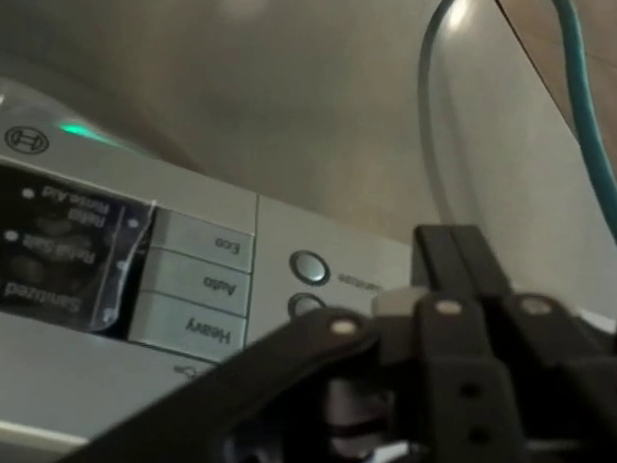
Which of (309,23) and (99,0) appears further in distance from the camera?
(309,23)

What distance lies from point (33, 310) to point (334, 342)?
9.2cm

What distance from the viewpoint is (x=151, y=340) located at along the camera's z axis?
0.18 metres

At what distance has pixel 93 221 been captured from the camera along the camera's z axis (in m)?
0.20

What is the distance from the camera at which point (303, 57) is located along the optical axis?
0.37 metres

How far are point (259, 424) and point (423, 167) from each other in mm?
248

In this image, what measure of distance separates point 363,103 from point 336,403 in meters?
0.26

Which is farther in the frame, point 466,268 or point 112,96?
point 112,96

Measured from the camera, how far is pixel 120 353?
0.584 feet

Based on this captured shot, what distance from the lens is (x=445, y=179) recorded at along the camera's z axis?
33.7 cm

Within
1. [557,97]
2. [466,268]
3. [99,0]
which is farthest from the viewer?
[557,97]

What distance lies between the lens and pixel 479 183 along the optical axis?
1.133ft

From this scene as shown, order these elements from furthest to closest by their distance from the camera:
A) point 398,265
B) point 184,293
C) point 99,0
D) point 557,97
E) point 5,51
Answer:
point 557,97
point 99,0
point 5,51
point 398,265
point 184,293

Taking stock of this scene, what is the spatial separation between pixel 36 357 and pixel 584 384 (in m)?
0.12

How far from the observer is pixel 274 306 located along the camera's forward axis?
206mm

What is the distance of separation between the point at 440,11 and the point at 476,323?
42.1 centimetres

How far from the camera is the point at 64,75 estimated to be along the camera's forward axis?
27.5 cm

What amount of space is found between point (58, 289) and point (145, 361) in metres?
0.03

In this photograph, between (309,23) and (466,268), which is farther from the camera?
(309,23)

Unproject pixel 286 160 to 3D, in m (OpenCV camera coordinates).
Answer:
(-0.009, -0.029, 0.297)

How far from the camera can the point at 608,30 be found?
651mm

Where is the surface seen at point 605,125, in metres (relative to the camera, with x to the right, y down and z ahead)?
(0.192, -0.069, 0.479)

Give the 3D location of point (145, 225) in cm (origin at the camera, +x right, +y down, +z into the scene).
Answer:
(-4.5, -0.2, 20.7)
